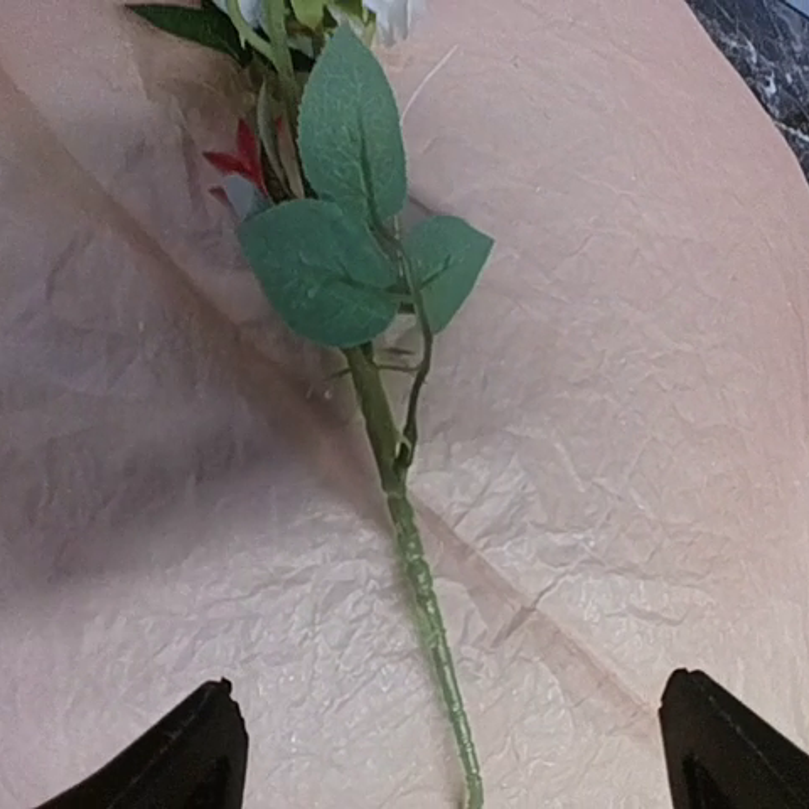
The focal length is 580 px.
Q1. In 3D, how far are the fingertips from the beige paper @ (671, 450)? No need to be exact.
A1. 15cm.

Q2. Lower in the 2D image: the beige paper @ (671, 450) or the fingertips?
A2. The fingertips.

